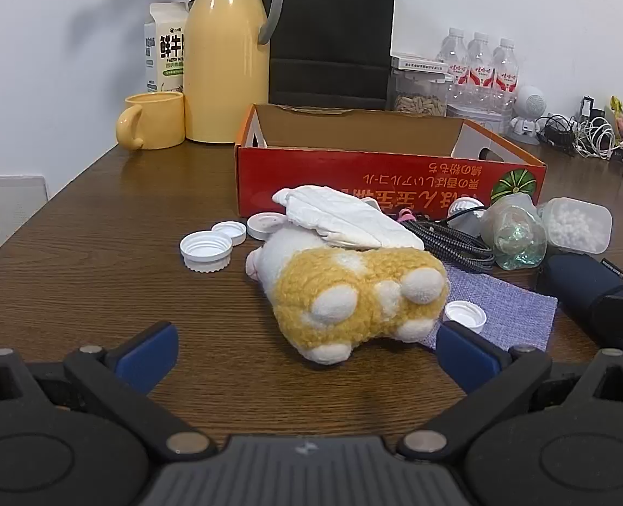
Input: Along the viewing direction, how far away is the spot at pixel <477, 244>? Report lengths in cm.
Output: 34.5 cm.
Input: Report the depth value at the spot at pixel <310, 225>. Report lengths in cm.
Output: 26.7 cm.
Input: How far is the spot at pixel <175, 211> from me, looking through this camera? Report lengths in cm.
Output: 39.7 cm.
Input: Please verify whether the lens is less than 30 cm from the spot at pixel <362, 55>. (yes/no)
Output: No.
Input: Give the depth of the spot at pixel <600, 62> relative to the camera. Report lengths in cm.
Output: 77.3 cm.
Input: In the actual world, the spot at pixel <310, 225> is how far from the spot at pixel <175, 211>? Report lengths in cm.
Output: 19.0 cm.
